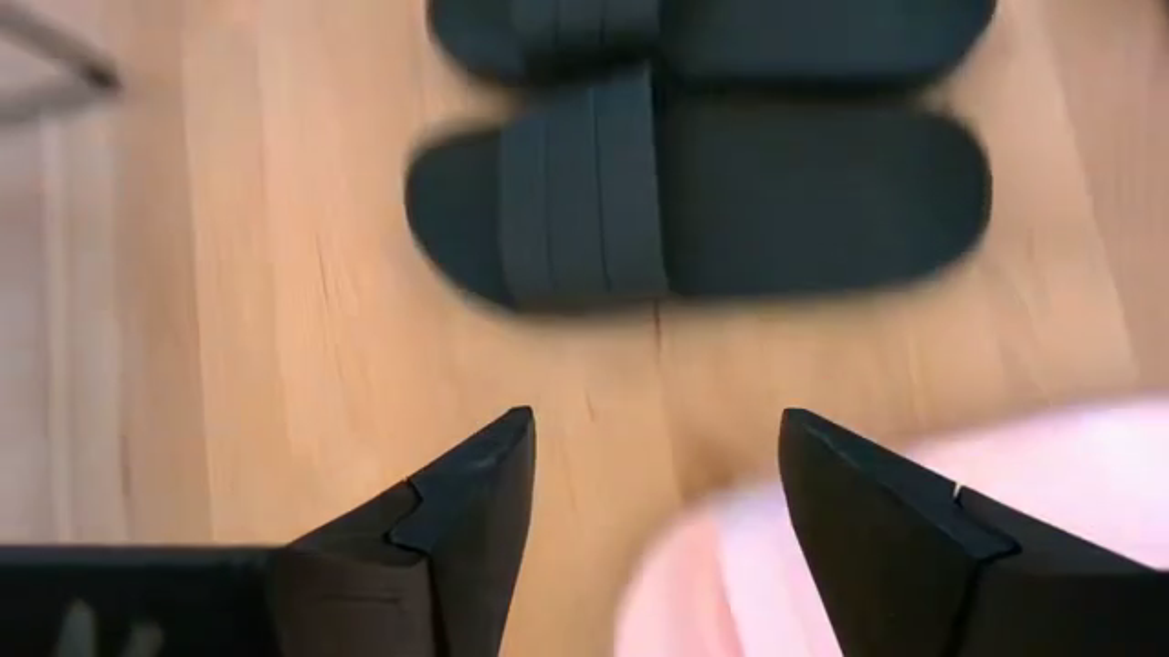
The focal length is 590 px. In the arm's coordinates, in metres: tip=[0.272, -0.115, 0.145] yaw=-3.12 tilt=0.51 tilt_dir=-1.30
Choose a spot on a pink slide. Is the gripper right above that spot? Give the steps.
Pink slide: at (720, 601)
Where the gripper would land: (660, 426)
Error right in the image ≈ 0.024 m
Error up in the image ≈ -0.069 m
Image right, in the arm's axes = (cos(yaw), sin(yaw)) = (cos(-3.12), sin(-3.12)) = (-1.000, -0.022)
Image up, in the arm's axes = (-sin(yaw), cos(yaw)) = (0.022, -1.000)
Move = error right * image right + error up * image up = 0.024 * (-1.000, -0.022) + (-0.069) * (0.022, -1.000) = (-0.026, 0.068) m
Target = tip + move = (0.272, -0.115) + (-0.026, 0.068) = (0.246, -0.047) m
Distance to move = sqrt((-0.026)^2 + 0.068^2) = 0.073 m
Lined up (within 0.02 m)? 0.073 >= 0.02, so no
